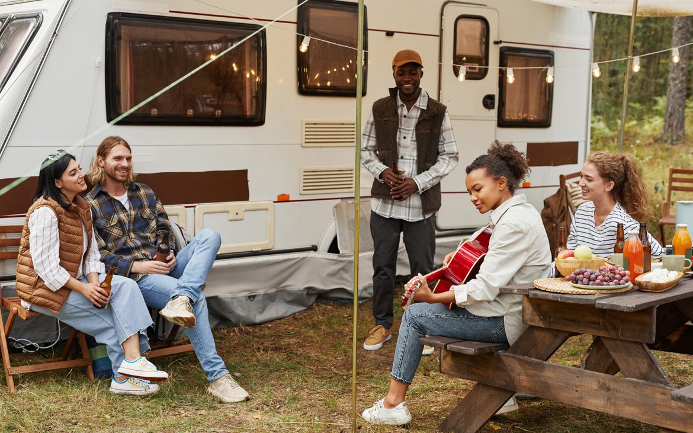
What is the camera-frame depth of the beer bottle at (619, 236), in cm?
368.8
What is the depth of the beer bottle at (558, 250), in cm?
377.3
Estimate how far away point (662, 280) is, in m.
3.20
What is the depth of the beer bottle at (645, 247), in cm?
337.3
